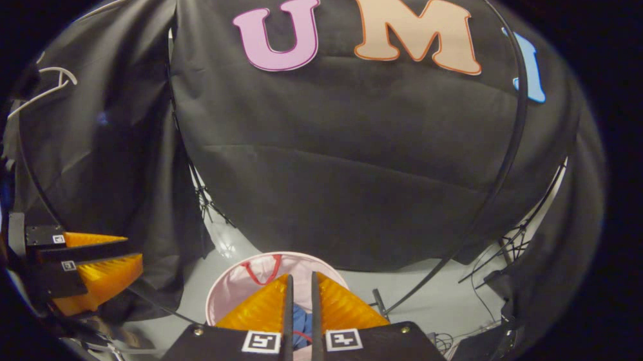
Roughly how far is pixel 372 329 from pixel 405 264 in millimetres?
948

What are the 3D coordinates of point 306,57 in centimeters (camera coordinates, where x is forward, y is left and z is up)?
(46.5, 3.0, 38.4)

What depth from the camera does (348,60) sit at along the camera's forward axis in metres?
0.448

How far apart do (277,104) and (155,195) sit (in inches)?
25.01

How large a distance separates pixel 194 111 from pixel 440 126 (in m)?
0.814

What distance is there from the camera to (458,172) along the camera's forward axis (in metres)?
0.530

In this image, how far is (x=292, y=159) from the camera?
653 mm

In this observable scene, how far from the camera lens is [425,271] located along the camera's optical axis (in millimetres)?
989

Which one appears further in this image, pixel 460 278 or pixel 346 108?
pixel 460 278

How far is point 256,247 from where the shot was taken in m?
1.007

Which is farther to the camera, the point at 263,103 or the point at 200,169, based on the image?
the point at 200,169

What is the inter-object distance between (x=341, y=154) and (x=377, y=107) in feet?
0.622

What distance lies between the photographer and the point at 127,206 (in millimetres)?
532

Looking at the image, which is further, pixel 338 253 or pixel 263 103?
pixel 338 253

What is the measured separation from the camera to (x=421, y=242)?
28.37 inches

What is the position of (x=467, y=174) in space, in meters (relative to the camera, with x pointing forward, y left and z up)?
(0.522, -0.460, 0.031)

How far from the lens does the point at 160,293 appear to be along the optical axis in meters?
0.651
